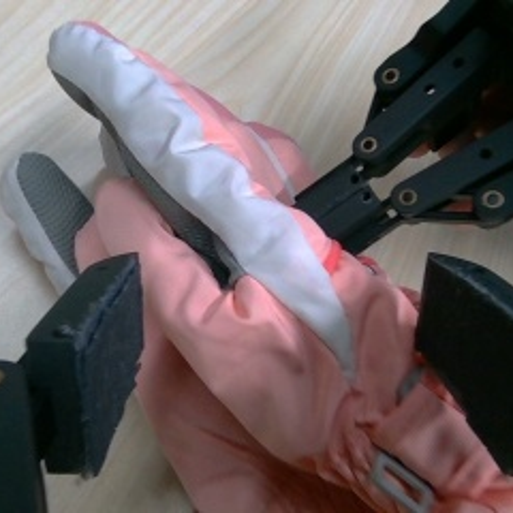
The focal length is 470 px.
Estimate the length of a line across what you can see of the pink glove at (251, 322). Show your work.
Physical span ≈ 7.1 cm
Opposite edges: (145, 414), (338, 248)
Apparent span = √((338 - 145)² + (414 - 248)²) = 255 px
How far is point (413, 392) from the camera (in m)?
0.092
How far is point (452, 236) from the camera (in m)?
0.241
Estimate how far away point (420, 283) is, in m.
0.222
